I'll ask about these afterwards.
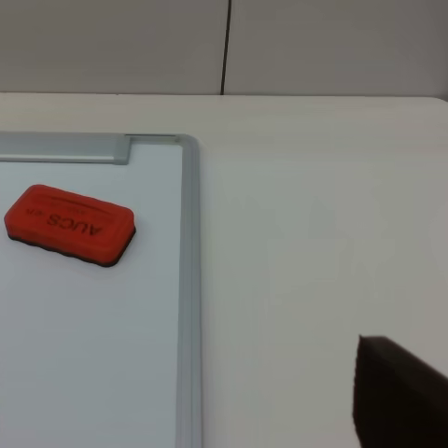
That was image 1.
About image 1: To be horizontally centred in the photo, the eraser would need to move right.
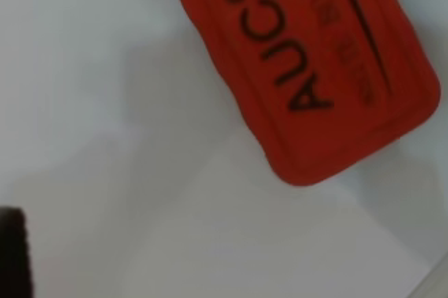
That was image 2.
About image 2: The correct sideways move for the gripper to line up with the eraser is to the right.
